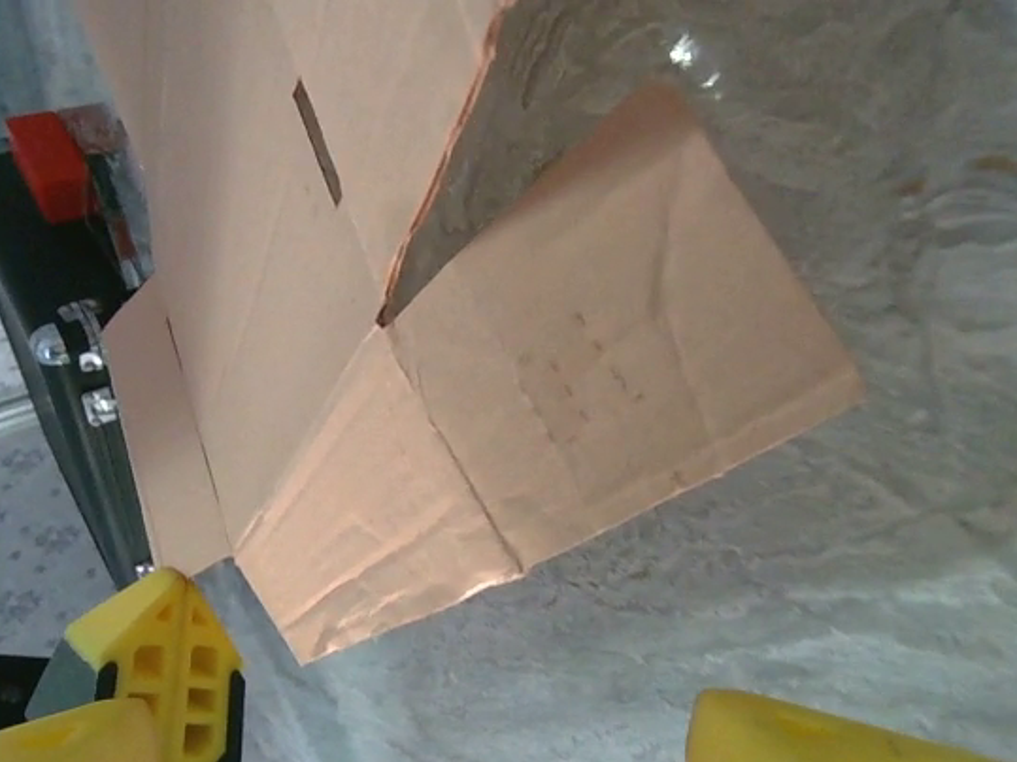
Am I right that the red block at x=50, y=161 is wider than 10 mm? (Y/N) Y
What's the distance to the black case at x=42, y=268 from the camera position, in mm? 405 mm
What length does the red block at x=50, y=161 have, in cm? 6.4 cm
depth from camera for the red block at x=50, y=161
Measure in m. 0.413 m
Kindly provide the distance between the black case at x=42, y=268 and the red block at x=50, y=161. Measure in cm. 6.4 cm
